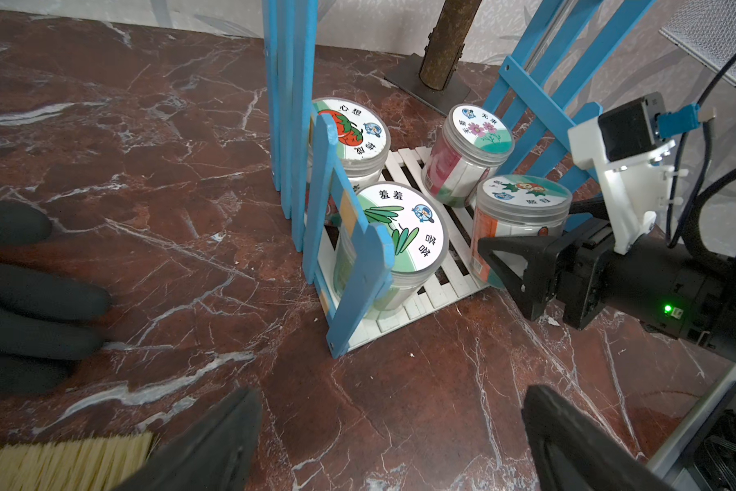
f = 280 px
Q1. How much more forward travel do the fingers need to be level with the leaf-lid jar at (x=400, y=229)?
(A) 13 cm
(B) 8 cm
A1. (A) 13 cm

Q2. does the tool need to go right to center on the tomato-lid jar at (x=353, y=132)
(A) No
(B) Yes
A2. (A) No

Q3. how far in front of the tool tip is the tomato-lid jar at (x=353, y=132), along the approach
(A) 20 cm
(B) 33 cm
A3. (A) 20 cm

Q4. up/down in my cam frame to face the tomato-lid jar at (x=353, y=132)
(A) down
(B) up
A4. (B) up

